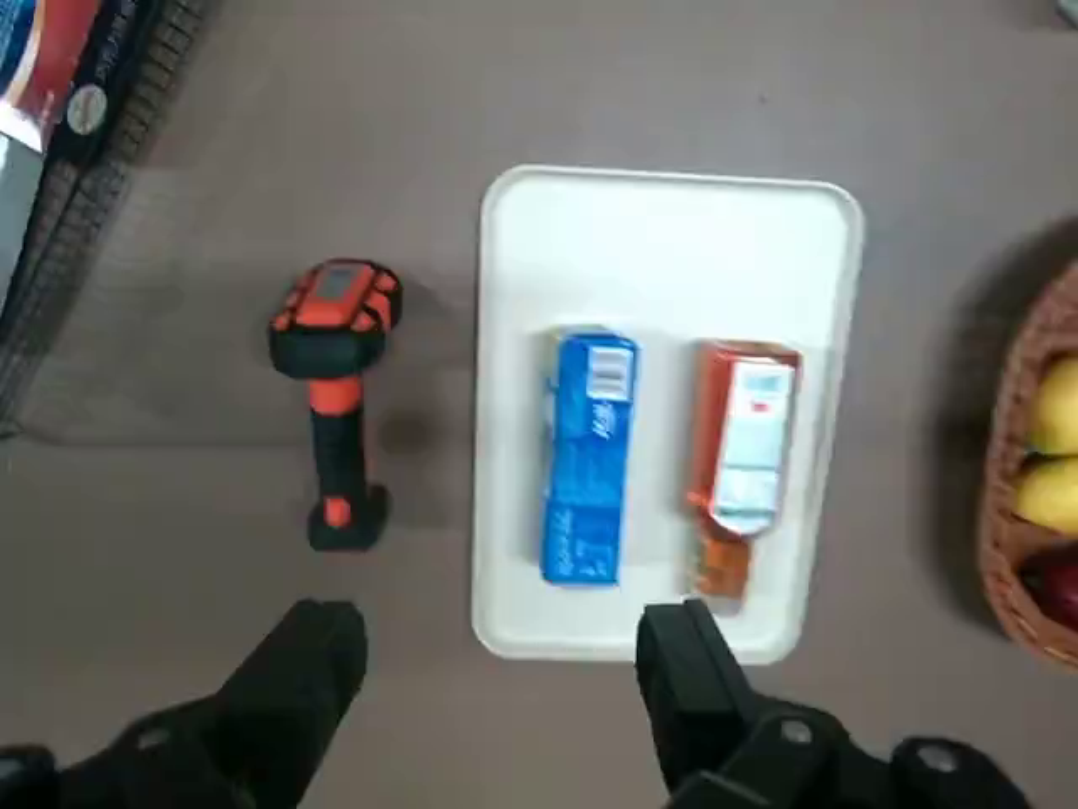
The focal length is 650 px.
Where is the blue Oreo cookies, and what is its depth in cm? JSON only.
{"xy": [585, 455], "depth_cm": 44.2}
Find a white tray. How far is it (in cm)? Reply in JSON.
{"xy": [674, 251], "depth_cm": 46.5}
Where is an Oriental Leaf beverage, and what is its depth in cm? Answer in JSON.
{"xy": [741, 464], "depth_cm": 44.0}
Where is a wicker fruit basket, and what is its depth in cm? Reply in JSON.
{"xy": [1035, 487], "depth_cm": 46.6}
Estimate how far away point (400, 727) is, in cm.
55.8
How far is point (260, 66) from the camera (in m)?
0.433
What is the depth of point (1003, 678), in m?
0.555
